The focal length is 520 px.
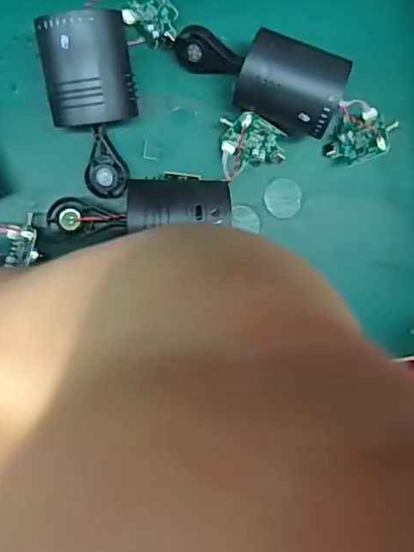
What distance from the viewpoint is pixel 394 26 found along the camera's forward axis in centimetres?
38.2

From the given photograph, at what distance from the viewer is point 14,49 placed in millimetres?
353

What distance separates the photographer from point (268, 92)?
1.062 ft

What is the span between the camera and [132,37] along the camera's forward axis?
36.1 cm

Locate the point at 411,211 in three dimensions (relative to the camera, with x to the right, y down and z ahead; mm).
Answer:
(158, -51, 398)

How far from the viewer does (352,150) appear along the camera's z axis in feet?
1.215

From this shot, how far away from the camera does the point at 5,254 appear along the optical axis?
35.5 centimetres

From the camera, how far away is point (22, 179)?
0.366 m

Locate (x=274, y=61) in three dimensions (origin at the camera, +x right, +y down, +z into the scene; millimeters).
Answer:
(42, -135, 319)

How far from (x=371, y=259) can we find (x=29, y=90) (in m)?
0.279

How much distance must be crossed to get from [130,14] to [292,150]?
0.493ft

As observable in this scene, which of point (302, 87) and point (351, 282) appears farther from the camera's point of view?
point (351, 282)

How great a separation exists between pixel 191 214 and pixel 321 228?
0.120 meters

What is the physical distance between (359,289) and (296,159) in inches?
4.32

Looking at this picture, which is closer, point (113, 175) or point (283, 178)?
point (113, 175)

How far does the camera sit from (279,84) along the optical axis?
0.319 metres

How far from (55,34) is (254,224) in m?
0.183

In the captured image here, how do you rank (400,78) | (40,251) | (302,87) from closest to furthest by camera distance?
(302,87), (40,251), (400,78)

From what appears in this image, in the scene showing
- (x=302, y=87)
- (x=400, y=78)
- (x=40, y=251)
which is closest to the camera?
(x=302, y=87)

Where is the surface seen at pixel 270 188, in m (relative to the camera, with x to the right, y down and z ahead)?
(0.047, -0.065, 0.384)

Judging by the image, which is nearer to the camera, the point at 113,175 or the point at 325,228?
the point at 113,175

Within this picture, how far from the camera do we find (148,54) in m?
0.361

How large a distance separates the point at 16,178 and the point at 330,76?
0.224 m
